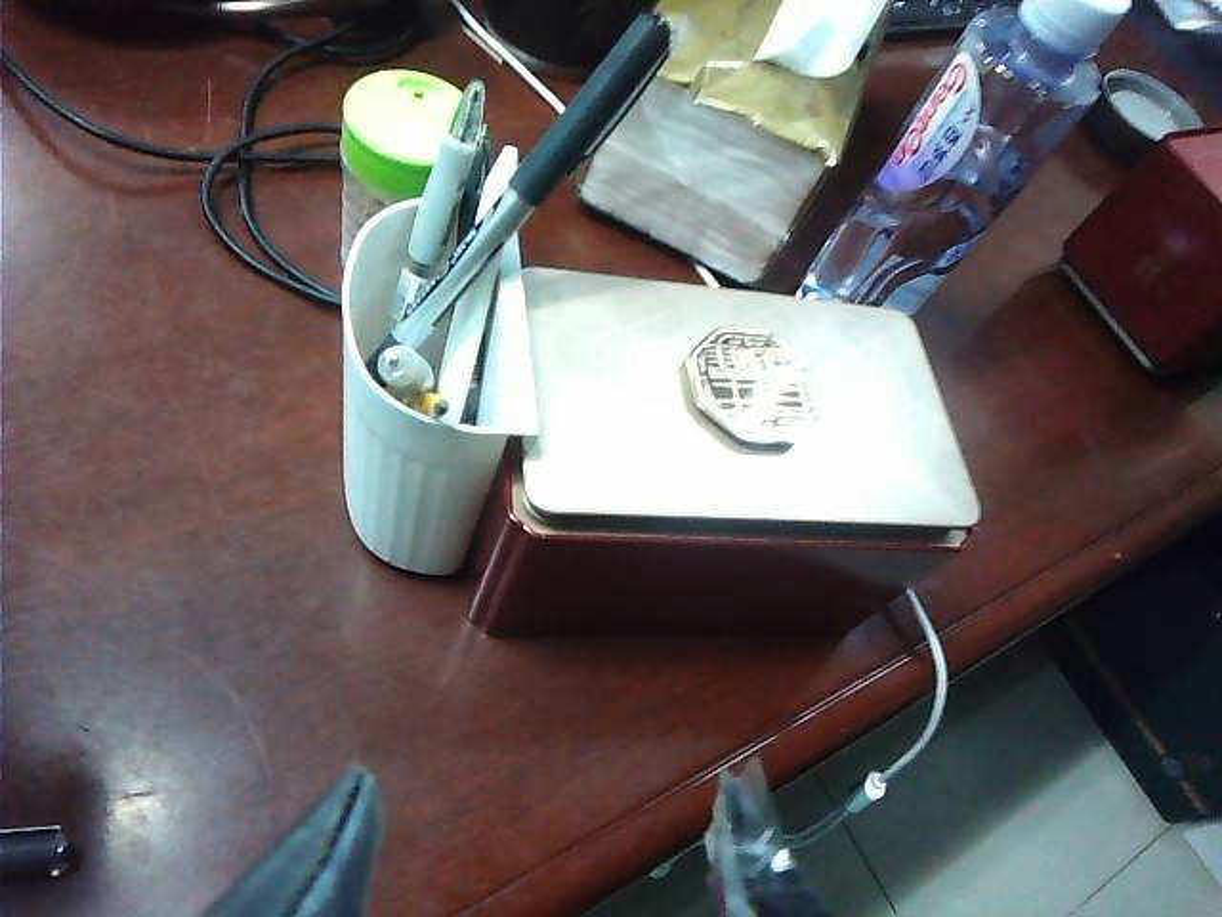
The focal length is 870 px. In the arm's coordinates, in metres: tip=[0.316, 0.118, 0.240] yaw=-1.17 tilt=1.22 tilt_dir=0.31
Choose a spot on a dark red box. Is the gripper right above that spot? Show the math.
Dark red box: pixel (726, 554)
Spot straight below the gripper: below the picture
Error right in the picture ~ 0.070 m
Error up in the picture ~ 0.112 m
Picture right, in the arm's axes = (cos(yaw), sin(yaw)) = (cos(-1.17), sin(-1.17)) = (0.390, -0.921)
Picture up, in the arm's axes = (-sin(yaw), cos(yaw)) = (0.921, 0.390)
Move = error right * picture right + error up * picture up = 0.070 * (0.390, -0.921) + 0.112 * (0.921, 0.390) = (0.130, -0.021) m
New position = tip + move = (0.316, 0.118) + (0.130, -0.021) = (0.446, 0.097) m
Length of the move = sqrt(0.130**2 + (-0.021)**2) = 0.132 m
Lined up (within 0.02 m)? 0.132 >= 0.02, so no
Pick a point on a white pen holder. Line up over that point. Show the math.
White pen holder: pixel (411, 461)
Spot straight below the gripper: below the picture
Error right in the picture ~ -0.028 m
Error up in the picture ~ 0.119 m
Picture right, in the arm's axes = (cos(yaw), sin(yaw)) = (cos(-1.17), sin(-1.17)) = (0.390, -0.921)
Picture up, in the arm's axes = (-sin(yaw), cos(yaw)) = (0.921, 0.390)
Move = error right * picture right + error up * picture up = -0.028 * (0.390, -0.921) + 0.119 * (0.921, 0.390) = (0.099, 0.072) m
New position = tip + move = (0.316, 0.118) + (0.099, 0.072) = (0.415, 0.190) m
Length of the move = sqrt(0.099**2 + 0.072**2) = 0.122 m
Lined up to begin with (within 0.02 m)? 0.122 >= 0.02, so no
